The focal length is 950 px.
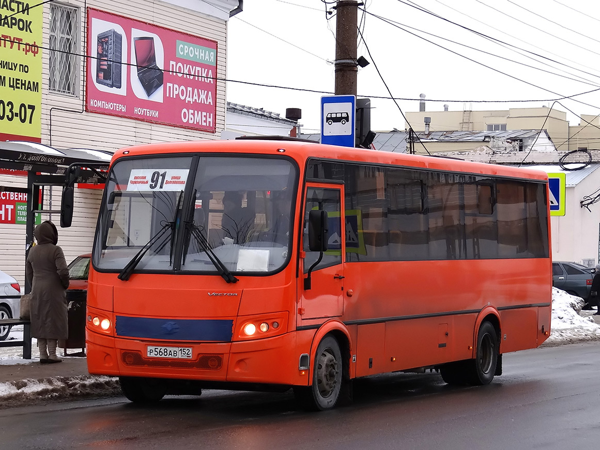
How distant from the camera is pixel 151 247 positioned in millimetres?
9441

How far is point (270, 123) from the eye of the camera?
133 feet

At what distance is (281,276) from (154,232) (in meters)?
1.41

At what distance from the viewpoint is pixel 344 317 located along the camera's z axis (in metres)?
9.98

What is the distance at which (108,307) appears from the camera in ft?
31.1

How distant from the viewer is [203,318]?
900 centimetres

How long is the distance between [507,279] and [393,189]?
11.0ft

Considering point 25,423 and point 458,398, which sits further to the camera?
point 458,398

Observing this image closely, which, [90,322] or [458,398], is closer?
[90,322]

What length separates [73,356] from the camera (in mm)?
13740

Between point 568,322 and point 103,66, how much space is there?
13602 mm

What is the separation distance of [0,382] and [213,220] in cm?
332

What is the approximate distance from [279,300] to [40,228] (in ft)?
15.5

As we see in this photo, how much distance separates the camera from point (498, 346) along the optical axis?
13548 mm

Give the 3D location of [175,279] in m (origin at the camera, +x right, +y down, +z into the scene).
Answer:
(-1.21, 0.53, 9.18)

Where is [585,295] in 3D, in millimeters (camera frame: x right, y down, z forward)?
(9721, 2395, 32342)

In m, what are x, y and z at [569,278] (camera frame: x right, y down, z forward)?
(9.19, 1.83, 32.34)

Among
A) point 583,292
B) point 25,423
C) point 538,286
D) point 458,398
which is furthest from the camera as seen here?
point 583,292

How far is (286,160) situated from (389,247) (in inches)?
83.8

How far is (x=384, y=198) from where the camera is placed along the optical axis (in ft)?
35.9

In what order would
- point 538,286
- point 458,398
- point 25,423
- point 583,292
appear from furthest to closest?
1. point 583,292
2. point 538,286
3. point 458,398
4. point 25,423

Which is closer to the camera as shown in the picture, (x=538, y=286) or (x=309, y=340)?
(x=309, y=340)

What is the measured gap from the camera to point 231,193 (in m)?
9.37
